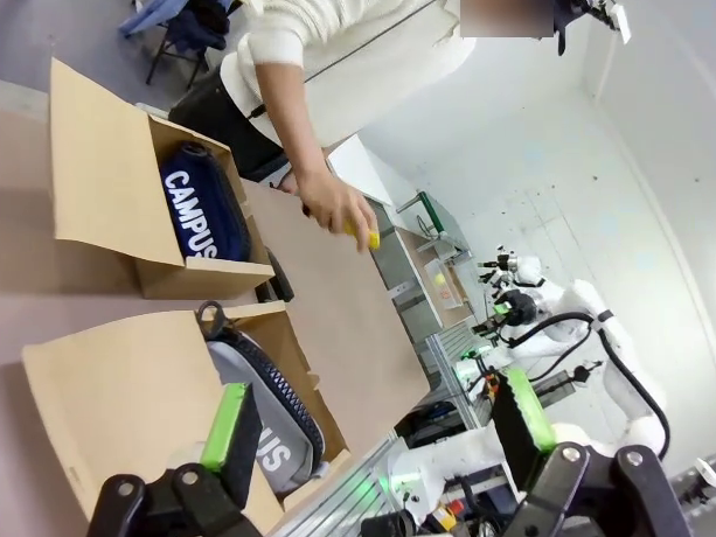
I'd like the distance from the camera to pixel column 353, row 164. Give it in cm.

Roughly 192.2 cm

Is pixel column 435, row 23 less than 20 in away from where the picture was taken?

No

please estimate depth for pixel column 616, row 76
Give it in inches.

Roughly 104.3 in

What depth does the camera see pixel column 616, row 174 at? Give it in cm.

Roughly 297.1 cm

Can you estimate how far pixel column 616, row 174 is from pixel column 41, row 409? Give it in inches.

Roughly 146.0 in

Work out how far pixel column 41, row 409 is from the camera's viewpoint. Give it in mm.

Roughly 255 mm

